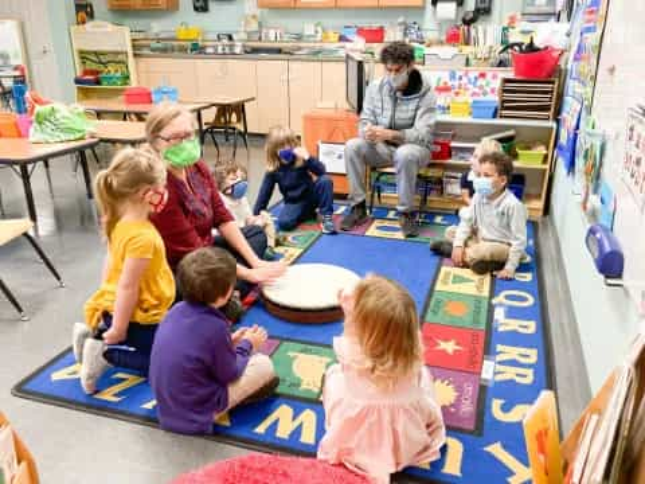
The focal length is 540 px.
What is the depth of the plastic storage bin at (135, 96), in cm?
546.9
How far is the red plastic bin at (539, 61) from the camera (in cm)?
380.9
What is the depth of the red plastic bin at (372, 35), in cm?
649.6
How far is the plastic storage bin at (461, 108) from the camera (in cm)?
408.6
